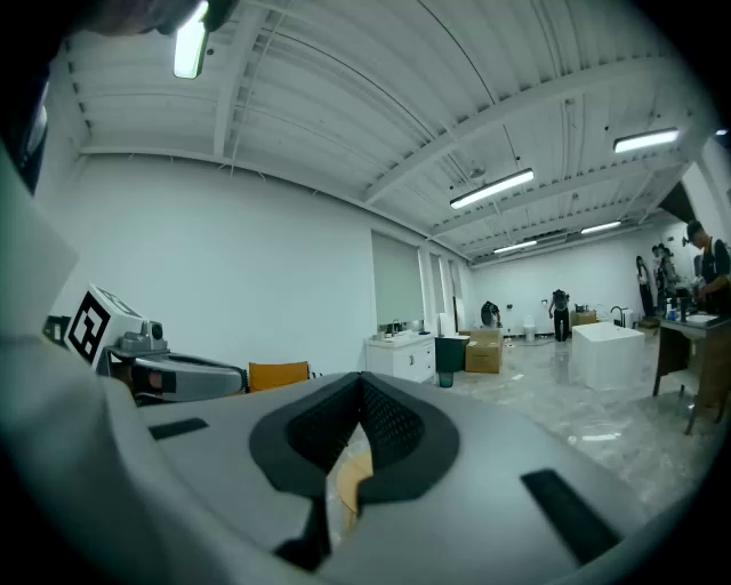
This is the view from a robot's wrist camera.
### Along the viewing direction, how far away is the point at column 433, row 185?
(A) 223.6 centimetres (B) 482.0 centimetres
A

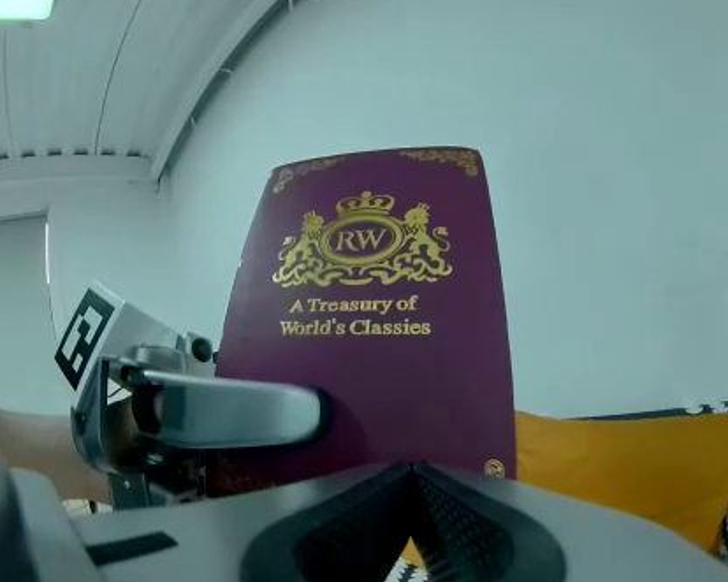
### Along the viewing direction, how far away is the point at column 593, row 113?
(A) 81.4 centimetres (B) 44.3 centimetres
B

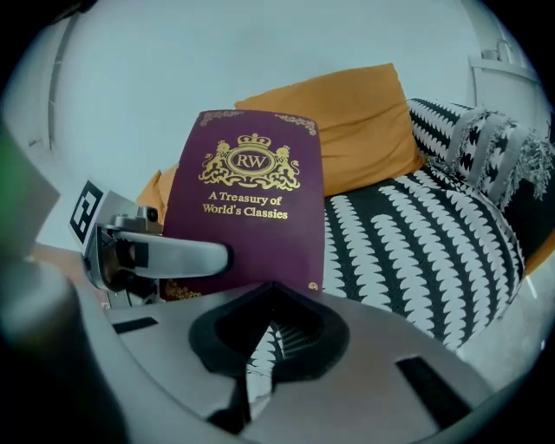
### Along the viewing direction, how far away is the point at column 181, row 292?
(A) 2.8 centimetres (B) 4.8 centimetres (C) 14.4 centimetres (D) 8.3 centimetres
D

